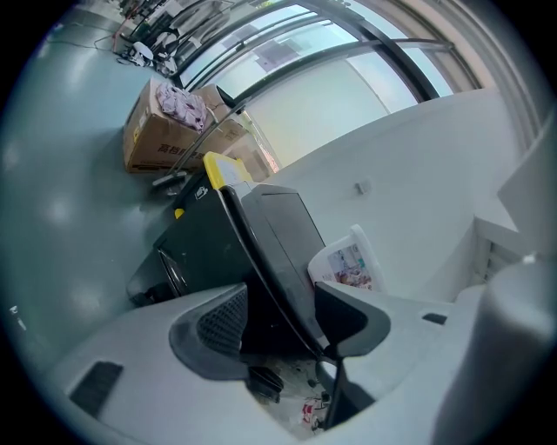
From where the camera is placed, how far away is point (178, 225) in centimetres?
11.5

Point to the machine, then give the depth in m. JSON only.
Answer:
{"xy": [279, 217], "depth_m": 0.151}

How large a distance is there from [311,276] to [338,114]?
140.6cm

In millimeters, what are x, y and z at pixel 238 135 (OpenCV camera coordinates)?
(-338, -705, 941)

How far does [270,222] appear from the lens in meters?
0.131

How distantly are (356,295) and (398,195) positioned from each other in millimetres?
1070

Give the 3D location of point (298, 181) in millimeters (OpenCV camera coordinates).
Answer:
(128, -271, 869)

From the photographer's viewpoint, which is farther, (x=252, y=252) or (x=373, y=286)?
(x=373, y=286)

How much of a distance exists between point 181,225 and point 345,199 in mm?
917

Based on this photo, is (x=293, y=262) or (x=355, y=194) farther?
(x=355, y=194)

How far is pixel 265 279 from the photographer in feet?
0.311

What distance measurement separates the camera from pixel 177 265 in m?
0.120

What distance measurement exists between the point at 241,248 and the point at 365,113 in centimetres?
153.4

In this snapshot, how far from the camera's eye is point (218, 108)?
0.714 meters

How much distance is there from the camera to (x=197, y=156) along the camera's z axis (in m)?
0.886

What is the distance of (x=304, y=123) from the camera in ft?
3.458

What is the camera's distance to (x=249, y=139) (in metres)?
1.213

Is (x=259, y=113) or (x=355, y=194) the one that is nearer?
(x=355, y=194)
